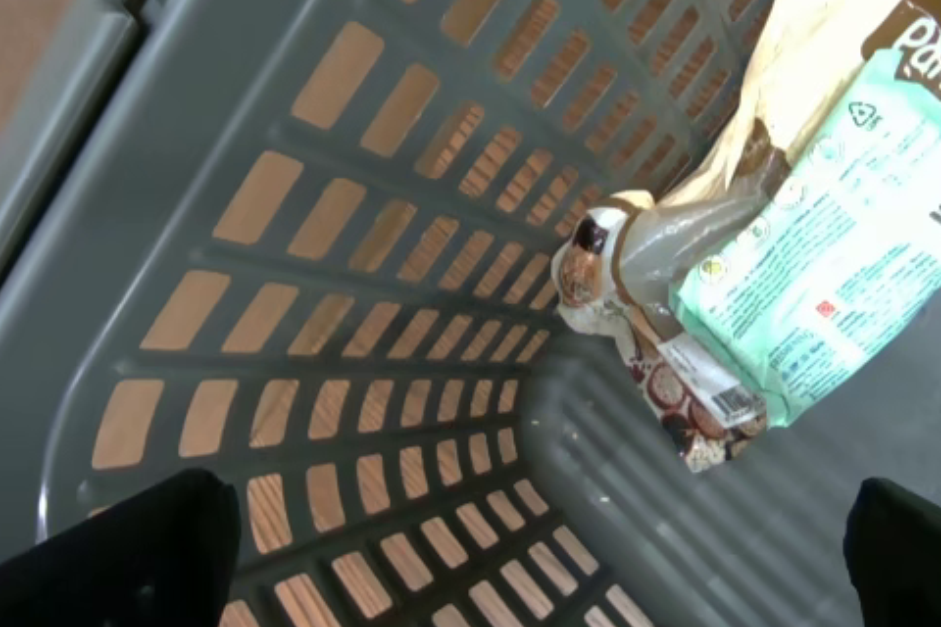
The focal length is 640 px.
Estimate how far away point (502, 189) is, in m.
0.222
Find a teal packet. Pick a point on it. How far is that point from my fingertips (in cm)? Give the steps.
Where the fingertips would meet: at (527, 507), depth ≈ 9.5 cm
Teal packet: at (904, 200), depth ≈ 22.4 cm
Forward = object depth - fingertip depth = 22.4 - 9.5 = 12.9 cm
Right of the fingertips ≈ 13.2 cm
Down from the fingertips ≈ -6.2 cm
Straight-line distance = sqrt(forward^2 + right^2 + down^2) = sqrt(12.9^2 + 13.2^2 + (-6.2)^2) = 19.5 cm
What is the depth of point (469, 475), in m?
0.290
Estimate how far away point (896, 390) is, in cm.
27.0
